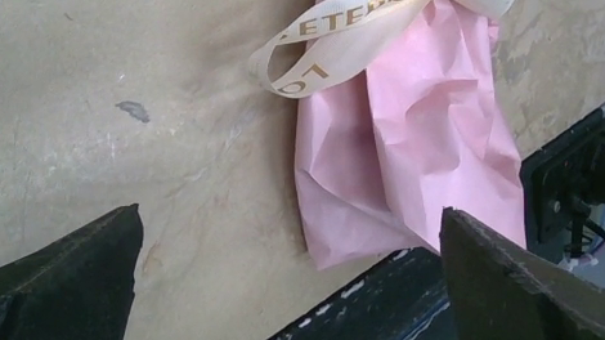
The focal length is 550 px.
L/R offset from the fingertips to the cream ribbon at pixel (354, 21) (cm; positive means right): 2.2
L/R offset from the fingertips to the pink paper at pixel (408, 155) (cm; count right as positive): 4.6
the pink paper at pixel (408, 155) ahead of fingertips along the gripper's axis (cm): 6.8
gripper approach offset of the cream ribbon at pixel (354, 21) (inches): 3.6
